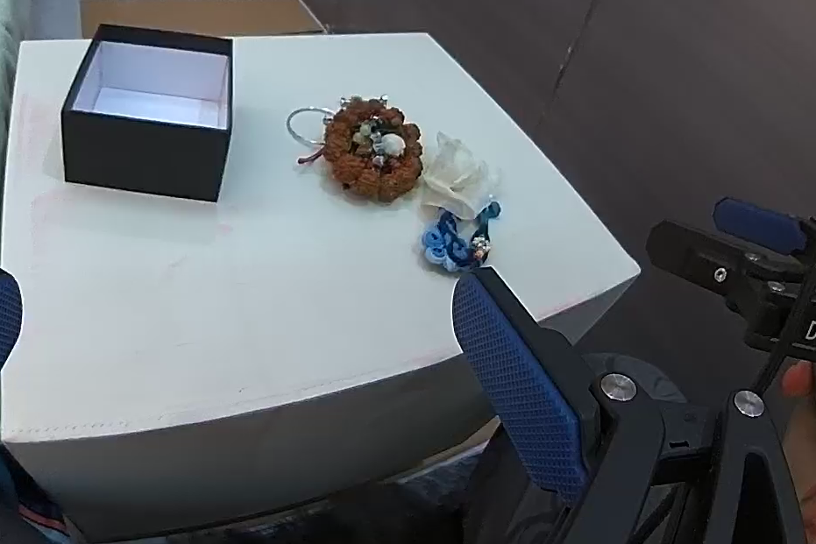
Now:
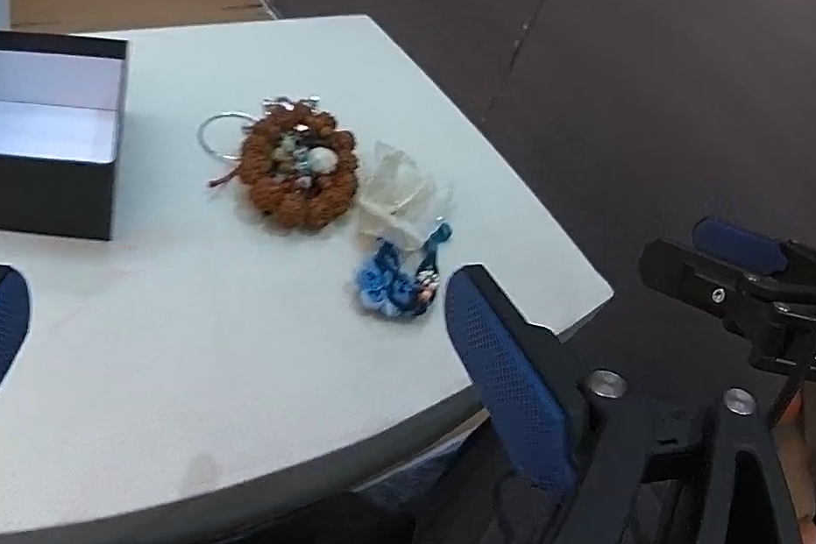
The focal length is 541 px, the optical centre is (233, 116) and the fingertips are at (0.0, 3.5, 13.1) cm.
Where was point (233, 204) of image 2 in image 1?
[319, 178]
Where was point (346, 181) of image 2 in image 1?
[412, 164]
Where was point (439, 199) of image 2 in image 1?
[490, 181]
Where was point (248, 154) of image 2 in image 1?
[332, 137]
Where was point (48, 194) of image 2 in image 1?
[171, 158]
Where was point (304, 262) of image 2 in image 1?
[378, 227]
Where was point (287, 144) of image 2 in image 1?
[364, 130]
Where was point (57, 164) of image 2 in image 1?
[186, 129]
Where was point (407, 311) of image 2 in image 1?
[464, 266]
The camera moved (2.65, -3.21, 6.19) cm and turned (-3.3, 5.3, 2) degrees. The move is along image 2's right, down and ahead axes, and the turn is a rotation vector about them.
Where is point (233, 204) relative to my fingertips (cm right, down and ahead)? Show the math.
Same point in image 1: (319, 178)
Lens distortion: small
Without the rotation = (319, 178) rotated by (3.3, -5.3, -2) degrees = (270, 144)
Disparity in y = 144 − 204 = -60 px
Pixels from centre = 144 − 116 = 28 px
Depth = (focal length × move down − pixels from centre × move ahead) ÷ disparity = (541 × (-3.21) − 28 × 6.19) ÷ (-60) = (-1736.61 − 173.32) ÷ (-60) = -1909.93 ÷ (-60) = 31.8 cm
Right of the camera = (x − centre x) × depth ÷ focal length = (233 − 233) × 31.8 ÷ 541 = 0.0 cm
Down from the camera = (y − centre y) × depth ÷ focal length = (204 − 116) × 31.8 ÷ 541 = 5.2 cm
From the fingertips = (right, down, depth) − fingertips = (0.0, 5.2, 31.8) − (0.0, 3.5, 13.1) = (0.0, 1.7, 18.7) cm
Between the fingers? no
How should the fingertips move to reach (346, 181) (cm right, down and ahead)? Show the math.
Same point in image 1: (412, 164)
Lens distortion: small
Without the rotation = (412, 164) rotated by (3.3, -5.3, -2) degrees = (358, 127)
Disparity in y = 127 − 181 = -54 px
Pixels from centre = 127 − 116 = 11 px
Depth = (focal length × move down − pixels from centre × move ahead) ÷ disparity = (541 × (-3.21) − 11 × 6.19) ÷ (-54) = (-1736.61 − 68.09) ÷ (-54) = -1804.7 ÷ (-54) = 33.4 cm
Right of the camera ≈ 7.2 cm
Down from the camera ≈ 4.1 cm
From the fingertips = (right, down, depth) − fingertips = (7.2, 4.1, 33.4) − (0.0, 3.5, 13.1) = (7.2, 0.6, 20.3) cm
Between the fingers? no
